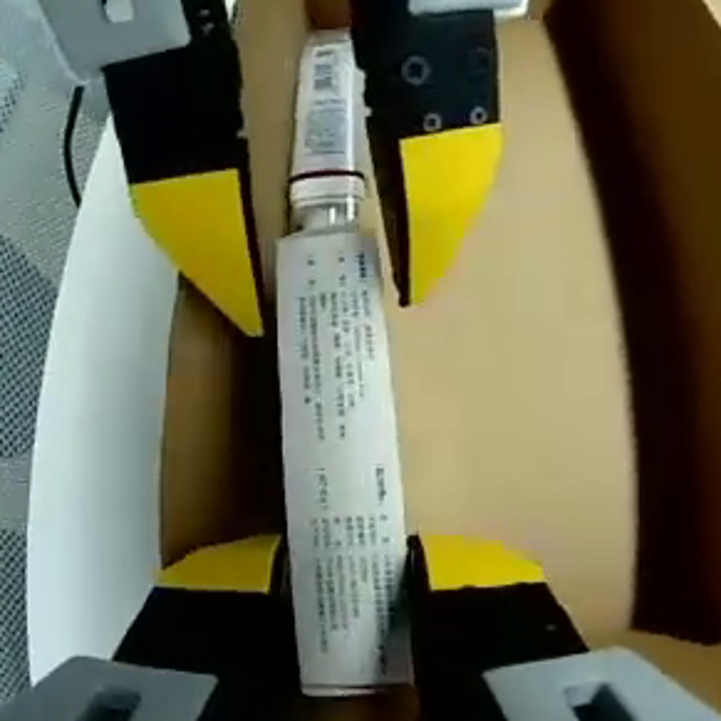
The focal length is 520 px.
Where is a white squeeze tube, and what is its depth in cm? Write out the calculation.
Location: (340, 442)
Opposite edges: (279, 369), (388, 361)
Apparent span = √((388 - 279)² + (369 - 361)²) = 109 px
Actual span ≈ 2.4 cm
Depth = focal length · actual span / apparent span = 520 · 2.4 / 109 = 11.4 cm
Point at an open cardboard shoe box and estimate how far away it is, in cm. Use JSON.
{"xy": [717, 268], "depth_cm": 13.3}
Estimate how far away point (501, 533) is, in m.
0.157
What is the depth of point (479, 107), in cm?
8.7
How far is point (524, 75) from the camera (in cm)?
21.9
